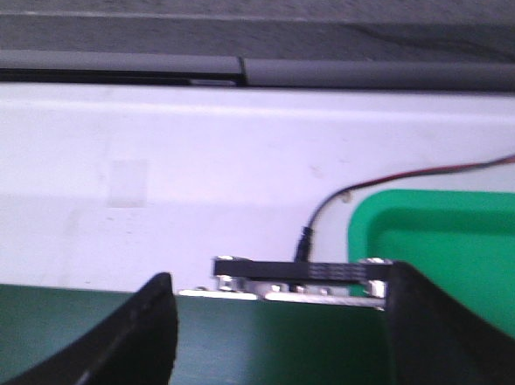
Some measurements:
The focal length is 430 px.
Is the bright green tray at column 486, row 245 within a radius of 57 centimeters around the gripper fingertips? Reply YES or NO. YES
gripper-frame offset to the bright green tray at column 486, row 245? right 14.3 centimeters / down 7.8 centimeters / forward 17.4 centimeters
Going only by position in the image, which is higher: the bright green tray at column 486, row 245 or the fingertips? the bright green tray at column 486, row 245
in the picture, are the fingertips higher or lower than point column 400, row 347 higher
